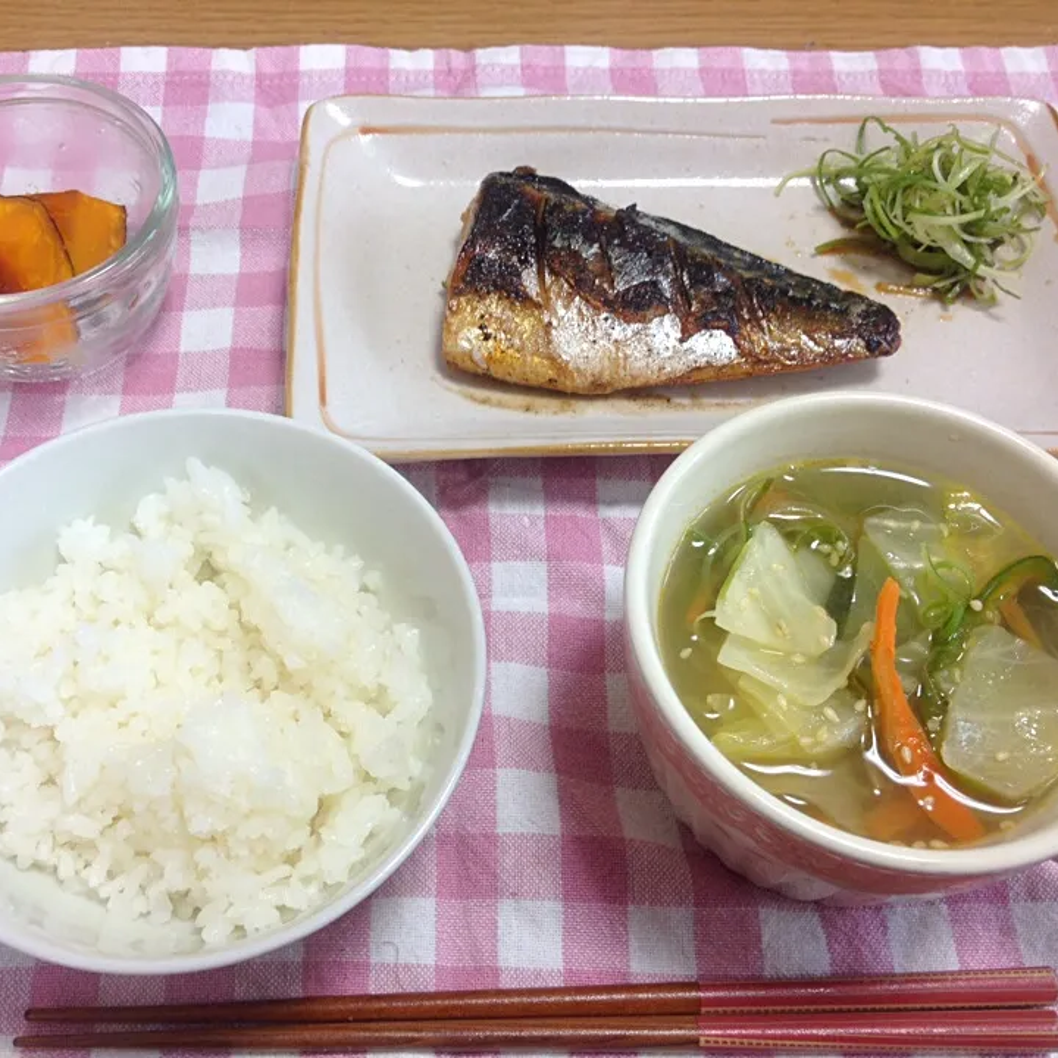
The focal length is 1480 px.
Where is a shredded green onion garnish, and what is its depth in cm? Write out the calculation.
Location: (935, 206)
Edges: (791, 174), (1032, 238)
Apparent size = √((1032 - 791)² + (238 - 174)²) = 249 px
Real size ≈ 6.6 cm
Distance = focal length · real size / apparent size = 1480 · 6.6 / 249 = 39.2 cm
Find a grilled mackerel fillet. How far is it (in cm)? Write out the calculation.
Location: (631, 300)
Edges: (454, 274), (900, 340)
Apparent size = √((900 - 454)² + (340 - 274)²) = 451 px
Real size ≈ 11.2 cm
Distance = focal length · real size / apparent size = 1480 · 11.2 / 451 = 36.8 cm
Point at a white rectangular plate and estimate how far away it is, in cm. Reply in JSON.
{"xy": [719, 193], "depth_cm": 40.7}
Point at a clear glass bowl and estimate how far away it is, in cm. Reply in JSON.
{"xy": [16, 162], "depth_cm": 40.0}
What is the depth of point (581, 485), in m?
0.35
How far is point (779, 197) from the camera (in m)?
0.41
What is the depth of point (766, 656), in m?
0.27
